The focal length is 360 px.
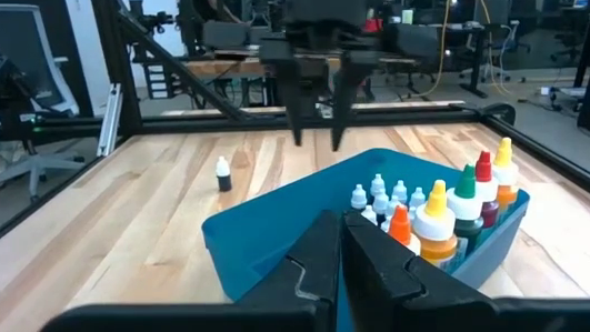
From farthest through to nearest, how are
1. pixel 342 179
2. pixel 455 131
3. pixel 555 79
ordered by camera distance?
pixel 555 79 → pixel 455 131 → pixel 342 179

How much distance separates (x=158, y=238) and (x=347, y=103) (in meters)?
0.261

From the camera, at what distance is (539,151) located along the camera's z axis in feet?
1.901

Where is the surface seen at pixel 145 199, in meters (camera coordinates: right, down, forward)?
(-0.208, 0.046, 0.511)

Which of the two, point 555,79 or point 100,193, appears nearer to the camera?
point 100,193

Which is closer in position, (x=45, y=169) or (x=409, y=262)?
(x=409, y=262)

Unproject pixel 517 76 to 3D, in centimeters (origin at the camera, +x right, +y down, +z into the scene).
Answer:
(242.9, -98.4, 382.1)

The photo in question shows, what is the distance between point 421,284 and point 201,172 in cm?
55.2

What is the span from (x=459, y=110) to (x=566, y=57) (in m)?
3.932

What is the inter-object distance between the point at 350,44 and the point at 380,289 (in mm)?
245

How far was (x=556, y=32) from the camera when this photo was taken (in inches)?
141.83

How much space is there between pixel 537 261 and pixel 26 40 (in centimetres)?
318.6

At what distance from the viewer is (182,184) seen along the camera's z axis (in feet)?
1.799

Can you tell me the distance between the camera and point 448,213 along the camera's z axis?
0.803ft

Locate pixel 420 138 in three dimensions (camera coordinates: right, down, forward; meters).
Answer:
(0.238, -0.052, 0.674)

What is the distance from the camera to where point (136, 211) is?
47.6 cm

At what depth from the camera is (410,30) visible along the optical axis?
27.7cm

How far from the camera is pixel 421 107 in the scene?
81.1 cm

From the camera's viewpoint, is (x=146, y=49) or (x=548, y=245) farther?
(x=146, y=49)

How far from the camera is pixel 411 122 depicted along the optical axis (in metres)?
0.767

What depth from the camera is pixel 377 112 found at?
809 millimetres

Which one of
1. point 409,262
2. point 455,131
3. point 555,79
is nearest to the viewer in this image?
point 409,262

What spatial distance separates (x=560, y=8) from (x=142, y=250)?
178.28 inches
